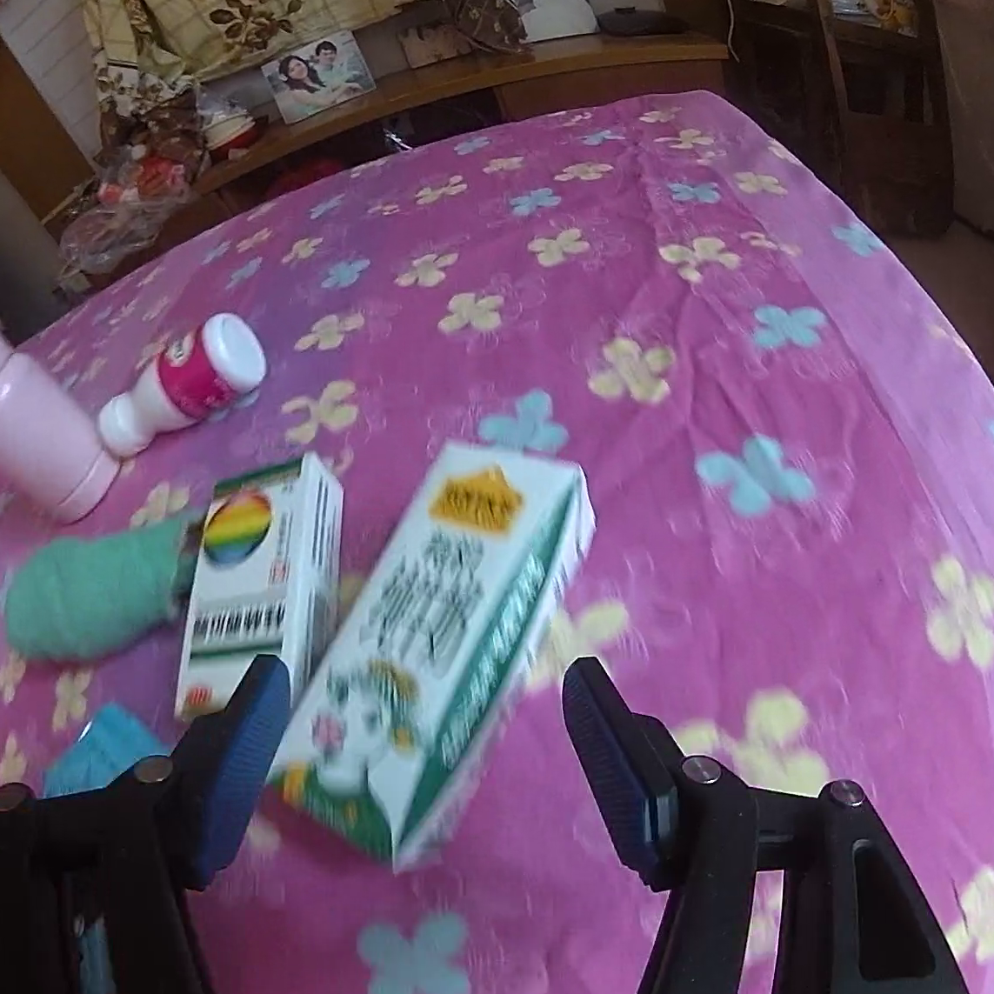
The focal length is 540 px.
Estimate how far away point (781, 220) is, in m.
0.230
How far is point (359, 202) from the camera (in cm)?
42.3
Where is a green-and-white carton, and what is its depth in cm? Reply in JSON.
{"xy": [448, 648], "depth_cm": 13.2}
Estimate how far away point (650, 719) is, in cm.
9.1
